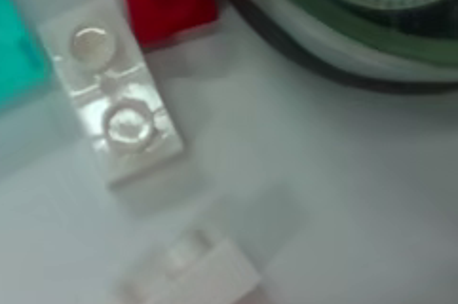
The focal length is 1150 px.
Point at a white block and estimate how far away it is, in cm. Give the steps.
Position in the image: (101, 69)
Edges: (74, 11), (148, 169)
Size in the image = sqrt((148 - 74)^2 + (169 - 11)^2) = 174 px
Real size ≈ 3.3 cm
Depth = focal length * real size / size in the image = 1150 * 3.3 / 174 = 21.8 cm
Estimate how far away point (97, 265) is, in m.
0.213
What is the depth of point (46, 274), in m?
0.213
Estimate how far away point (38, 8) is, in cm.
22.0
